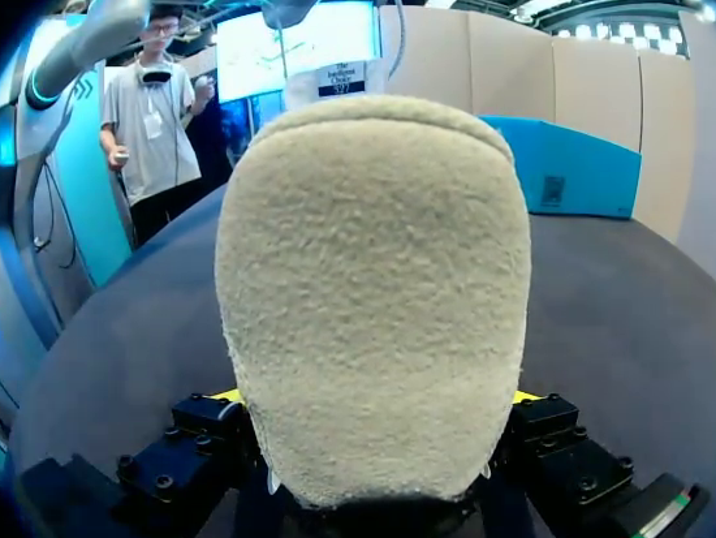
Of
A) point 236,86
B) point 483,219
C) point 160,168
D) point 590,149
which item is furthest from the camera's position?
point 236,86

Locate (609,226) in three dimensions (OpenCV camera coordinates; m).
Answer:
(0.411, -0.080, 0.305)

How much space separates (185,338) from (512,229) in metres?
0.214

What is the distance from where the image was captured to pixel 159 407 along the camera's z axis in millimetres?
120

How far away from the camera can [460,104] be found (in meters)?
1.645

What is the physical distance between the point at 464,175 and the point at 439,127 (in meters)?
0.012

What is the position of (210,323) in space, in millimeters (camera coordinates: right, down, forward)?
(-115, 41, 188)

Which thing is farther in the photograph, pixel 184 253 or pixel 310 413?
pixel 184 253

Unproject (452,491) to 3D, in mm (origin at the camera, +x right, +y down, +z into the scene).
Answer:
(24, 59, 51)

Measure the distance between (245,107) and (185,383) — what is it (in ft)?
6.898

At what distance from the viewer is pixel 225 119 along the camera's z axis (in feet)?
5.540

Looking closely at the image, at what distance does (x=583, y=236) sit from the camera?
0.273 metres

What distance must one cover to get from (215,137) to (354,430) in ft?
7.117

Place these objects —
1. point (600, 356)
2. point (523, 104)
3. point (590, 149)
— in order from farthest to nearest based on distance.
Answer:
point (523, 104)
point (590, 149)
point (600, 356)

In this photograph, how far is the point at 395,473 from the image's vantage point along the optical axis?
50mm

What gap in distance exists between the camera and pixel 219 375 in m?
0.144

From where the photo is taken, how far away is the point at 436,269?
0.166 feet

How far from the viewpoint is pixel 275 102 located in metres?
1.617

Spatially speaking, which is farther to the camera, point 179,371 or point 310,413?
point 179,371

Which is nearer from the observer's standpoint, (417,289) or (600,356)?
(417,289)

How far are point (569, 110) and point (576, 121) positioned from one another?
0.117 meters

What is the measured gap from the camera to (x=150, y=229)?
0.930 m

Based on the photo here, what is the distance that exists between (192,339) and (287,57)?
1.852 m
